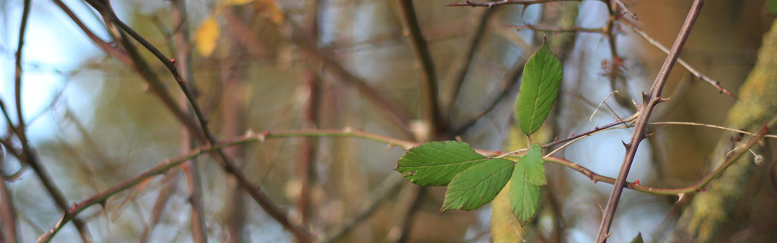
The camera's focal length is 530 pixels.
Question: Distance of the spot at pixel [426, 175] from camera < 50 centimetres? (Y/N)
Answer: Y

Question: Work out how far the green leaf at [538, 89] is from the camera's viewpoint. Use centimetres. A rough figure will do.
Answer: 29 centimetres

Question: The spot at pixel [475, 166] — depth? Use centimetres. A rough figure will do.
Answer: 28 centimetres

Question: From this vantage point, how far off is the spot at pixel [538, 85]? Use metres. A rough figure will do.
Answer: 0.29 metres

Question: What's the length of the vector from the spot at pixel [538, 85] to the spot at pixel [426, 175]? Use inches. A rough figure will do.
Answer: 3 inches

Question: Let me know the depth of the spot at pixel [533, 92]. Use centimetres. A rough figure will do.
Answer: 29 centimetres

